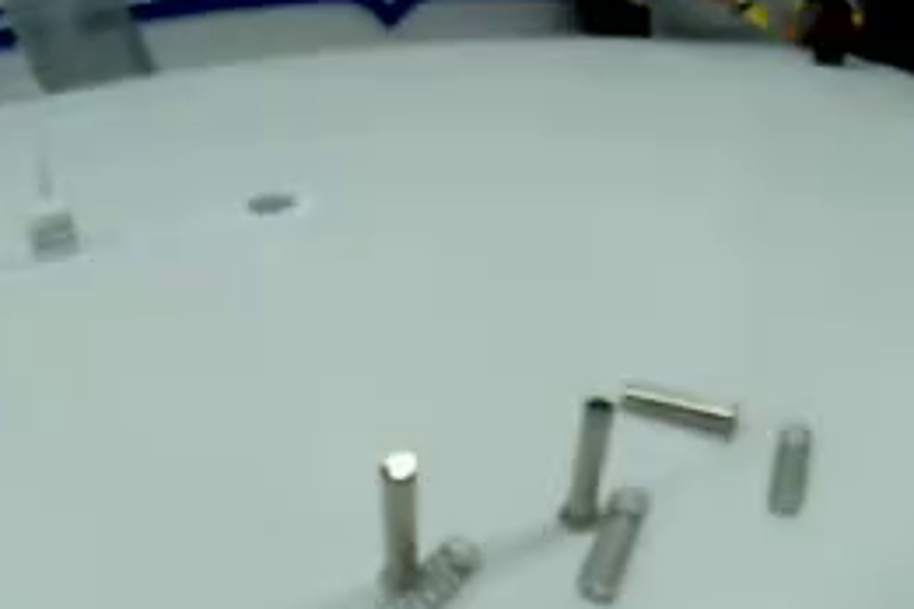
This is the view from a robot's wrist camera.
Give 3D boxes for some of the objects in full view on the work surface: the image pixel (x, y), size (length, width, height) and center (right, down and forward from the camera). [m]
- metal cylindrical pin: [400, 568]; [0.011, 0.010, 0.058]; [-0.021, 0.078, 0.248] m
- metal cylindrical pin: [583, 505]; [0.014, 0.010, 0.056]; [0.049, 0.064, 0.278] m

